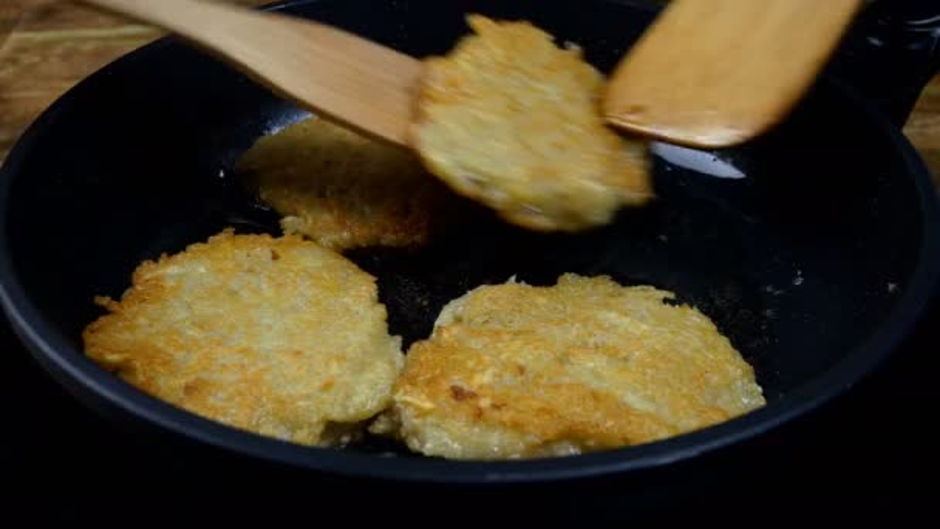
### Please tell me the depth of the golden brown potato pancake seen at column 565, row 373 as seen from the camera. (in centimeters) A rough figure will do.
About 43 centimeters.

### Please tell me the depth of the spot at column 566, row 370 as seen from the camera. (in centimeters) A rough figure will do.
About 43 centimeters.

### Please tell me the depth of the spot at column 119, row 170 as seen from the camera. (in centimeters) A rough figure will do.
About 50 centimeters.

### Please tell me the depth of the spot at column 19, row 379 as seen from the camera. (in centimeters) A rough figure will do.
About 46 centimeters.

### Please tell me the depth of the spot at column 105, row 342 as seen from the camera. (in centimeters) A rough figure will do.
About 44 centimeters.

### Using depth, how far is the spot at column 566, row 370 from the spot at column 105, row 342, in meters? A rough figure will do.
About 0.13 meters.

